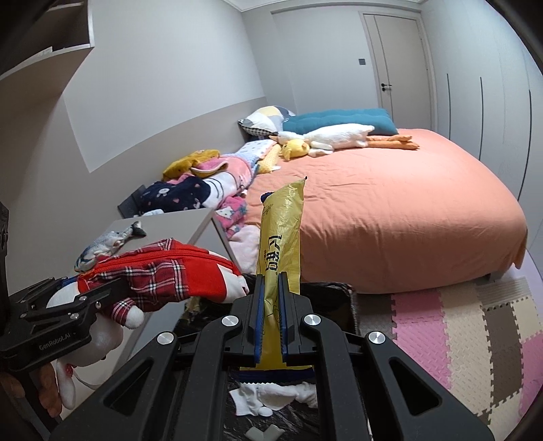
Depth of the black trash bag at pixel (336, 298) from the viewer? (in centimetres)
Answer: 34.0 cm
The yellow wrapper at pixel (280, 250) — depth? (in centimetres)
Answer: 12.7 cm
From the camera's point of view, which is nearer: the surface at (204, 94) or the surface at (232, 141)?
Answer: The surface at (204, 94)
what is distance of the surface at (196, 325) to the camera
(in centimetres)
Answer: 38.2 cm
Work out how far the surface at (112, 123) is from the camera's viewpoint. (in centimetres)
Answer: 57.9 cm
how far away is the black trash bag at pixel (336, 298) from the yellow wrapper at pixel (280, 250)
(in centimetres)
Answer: 26.3 cm
